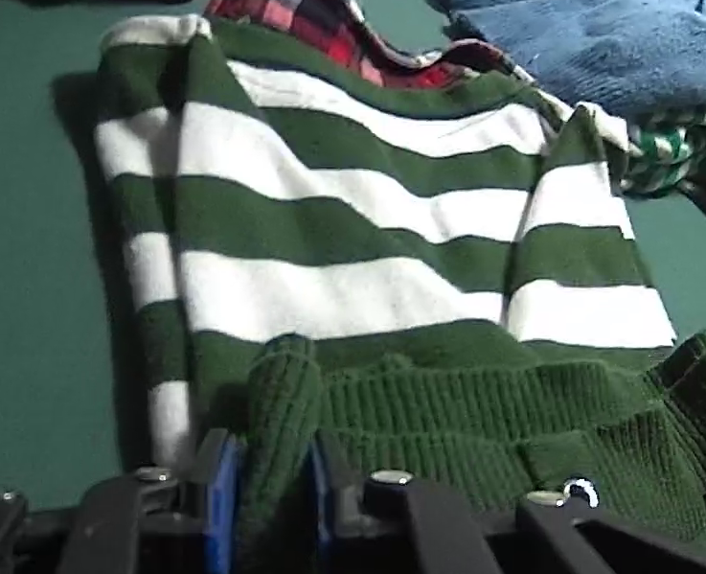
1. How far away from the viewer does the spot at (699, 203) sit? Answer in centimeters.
~40.7 centimetres
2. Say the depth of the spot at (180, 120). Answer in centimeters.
~24.3 centimetres
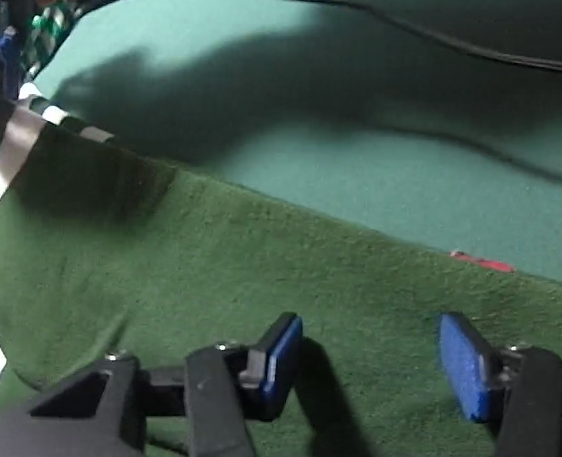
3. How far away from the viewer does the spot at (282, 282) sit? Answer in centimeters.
~18.2 centimetres
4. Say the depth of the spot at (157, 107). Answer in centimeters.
~28.7 centimetres
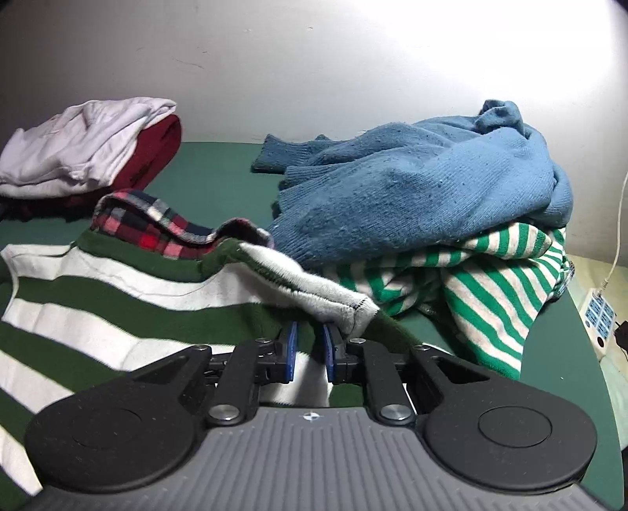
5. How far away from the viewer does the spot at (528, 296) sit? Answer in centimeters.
~18.2 centimetres
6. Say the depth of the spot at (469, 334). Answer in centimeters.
~17.6 centimetres
